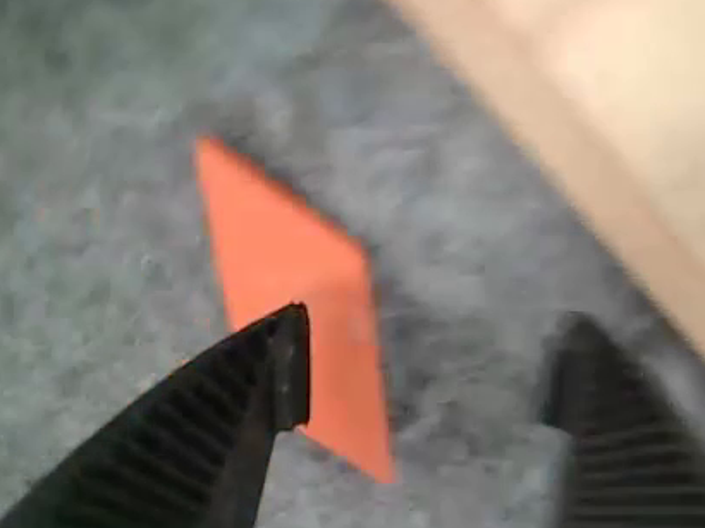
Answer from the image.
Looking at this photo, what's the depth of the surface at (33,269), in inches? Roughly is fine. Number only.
6
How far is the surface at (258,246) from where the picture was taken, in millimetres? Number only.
137
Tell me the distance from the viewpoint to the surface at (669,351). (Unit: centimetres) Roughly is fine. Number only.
16
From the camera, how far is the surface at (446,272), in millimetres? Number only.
149
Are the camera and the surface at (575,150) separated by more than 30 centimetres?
No.
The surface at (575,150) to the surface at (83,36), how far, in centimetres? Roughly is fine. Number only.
9
